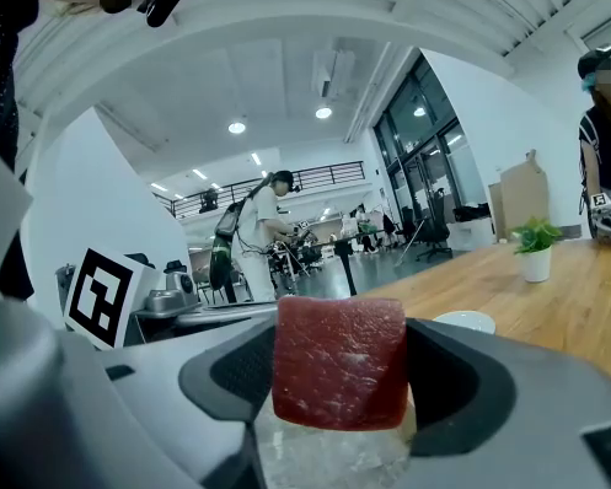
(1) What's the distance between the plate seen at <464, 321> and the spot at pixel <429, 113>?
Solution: Best guess: 15.3ft.
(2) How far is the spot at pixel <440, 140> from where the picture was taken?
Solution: Approximately 9.8ft.
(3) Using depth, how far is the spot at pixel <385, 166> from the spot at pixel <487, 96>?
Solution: approx 13.1ft
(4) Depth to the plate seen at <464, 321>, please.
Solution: Estimated at 1.1ft.
